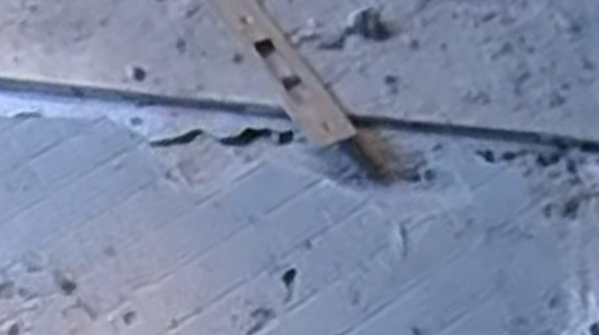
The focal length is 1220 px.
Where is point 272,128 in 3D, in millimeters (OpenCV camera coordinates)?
(-15, -21, 657)

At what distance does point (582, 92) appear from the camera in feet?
2.201

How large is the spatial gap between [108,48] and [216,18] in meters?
0.063

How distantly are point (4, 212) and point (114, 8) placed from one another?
0.471 ft

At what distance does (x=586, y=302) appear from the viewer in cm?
60.0

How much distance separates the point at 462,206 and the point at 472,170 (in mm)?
24

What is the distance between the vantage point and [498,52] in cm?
68.5

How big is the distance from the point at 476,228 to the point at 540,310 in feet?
0.177

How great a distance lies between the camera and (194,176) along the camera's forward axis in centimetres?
64.1

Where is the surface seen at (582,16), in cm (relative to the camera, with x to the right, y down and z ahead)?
(15.8, -8.4, 70.4)

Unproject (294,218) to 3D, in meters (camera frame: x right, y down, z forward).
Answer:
(-0.003, 0.026, 0.626)

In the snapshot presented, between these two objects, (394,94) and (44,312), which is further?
(394,94)

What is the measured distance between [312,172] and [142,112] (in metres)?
0.100

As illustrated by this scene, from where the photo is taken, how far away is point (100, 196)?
63.1 cm

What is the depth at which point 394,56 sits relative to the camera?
2.230 feet

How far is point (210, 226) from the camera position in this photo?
2.037 feet

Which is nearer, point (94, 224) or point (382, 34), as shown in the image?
point (94, 224)

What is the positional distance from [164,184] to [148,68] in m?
0.074

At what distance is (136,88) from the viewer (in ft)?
2.195

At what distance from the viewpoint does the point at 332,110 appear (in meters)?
0.651

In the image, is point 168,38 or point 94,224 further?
point 168,38
